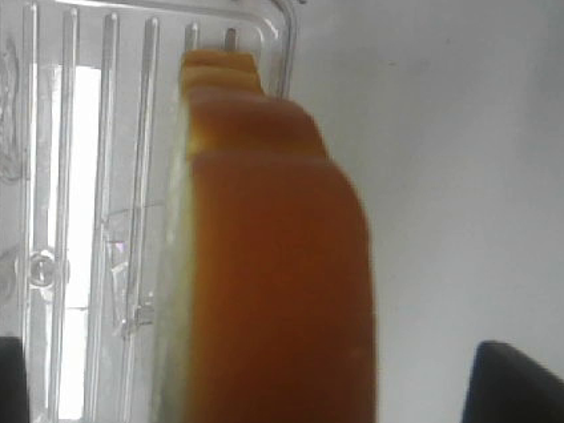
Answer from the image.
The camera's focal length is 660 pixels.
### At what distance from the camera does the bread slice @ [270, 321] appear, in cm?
6.5 cm

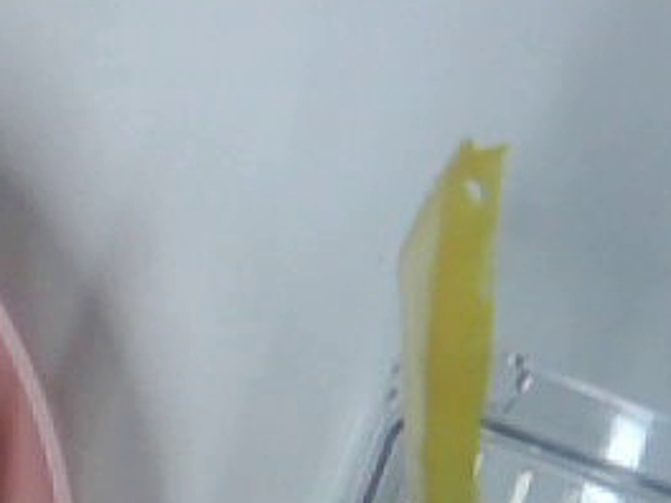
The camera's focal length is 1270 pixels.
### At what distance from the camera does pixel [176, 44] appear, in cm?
24.7 cm

